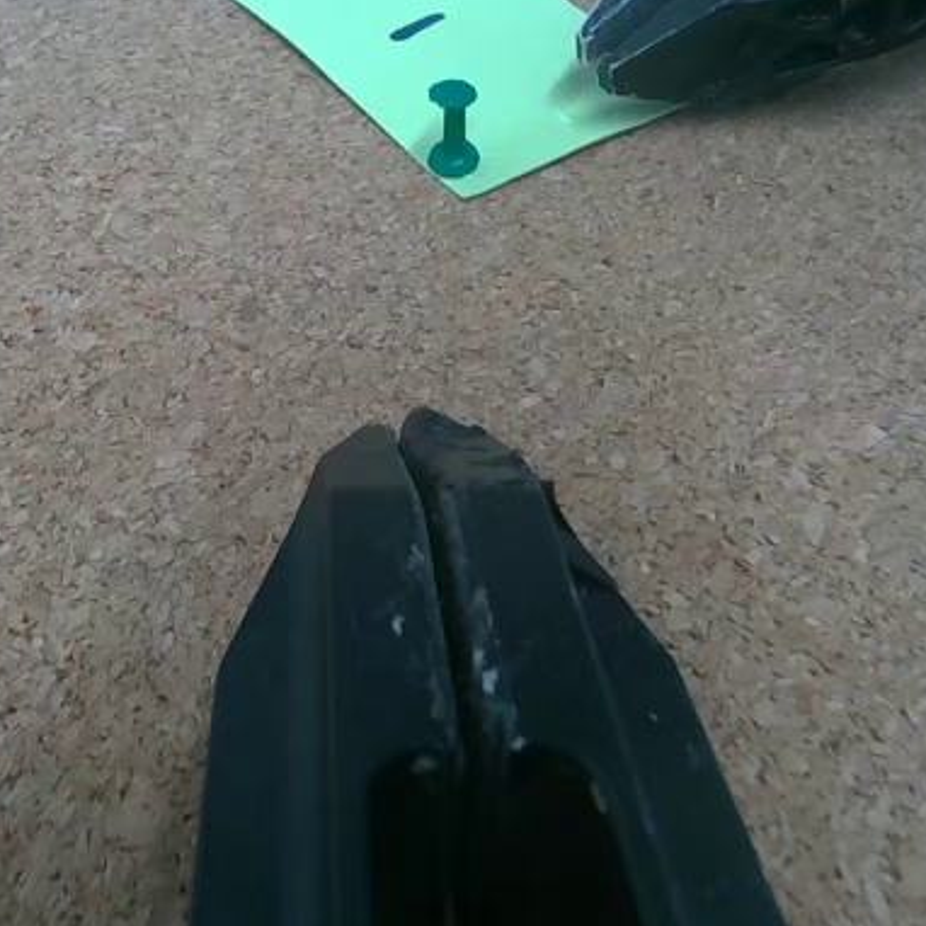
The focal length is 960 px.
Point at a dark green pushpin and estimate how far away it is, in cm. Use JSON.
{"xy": [454, 156], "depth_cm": 14.5}
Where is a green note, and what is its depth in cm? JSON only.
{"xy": [401, 10], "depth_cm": 17.4}
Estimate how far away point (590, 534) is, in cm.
10.3
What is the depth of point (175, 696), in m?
0.091
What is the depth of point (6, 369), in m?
0.117
